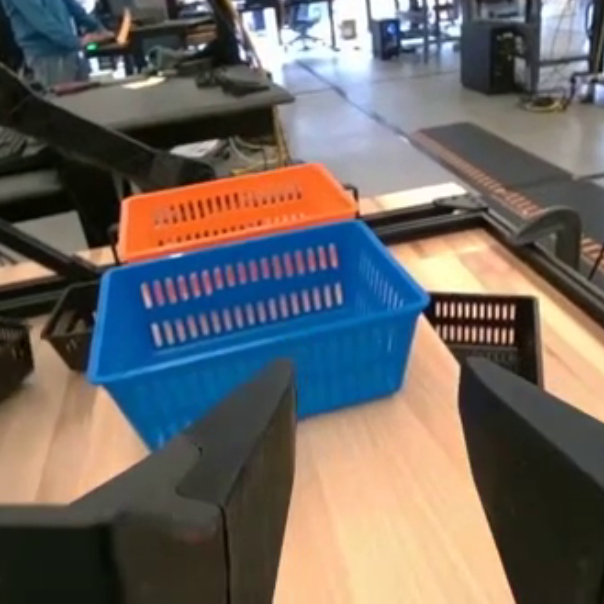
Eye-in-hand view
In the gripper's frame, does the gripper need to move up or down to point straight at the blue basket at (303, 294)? Down
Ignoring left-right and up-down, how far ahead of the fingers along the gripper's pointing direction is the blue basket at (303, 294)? Approximately 25.2 centimeters
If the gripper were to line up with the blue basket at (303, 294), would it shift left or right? Left
